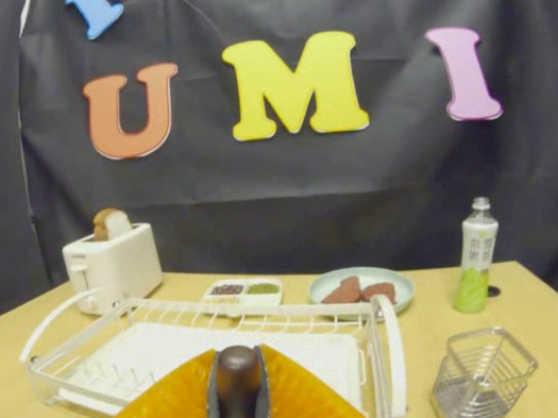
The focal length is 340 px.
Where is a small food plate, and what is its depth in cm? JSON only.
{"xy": [255, 293], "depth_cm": 65.2}
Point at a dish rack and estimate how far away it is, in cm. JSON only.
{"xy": [340, 337], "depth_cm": 43.9}
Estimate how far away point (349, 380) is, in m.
0.34
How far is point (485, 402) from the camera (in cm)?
18.9
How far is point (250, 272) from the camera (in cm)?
91.6
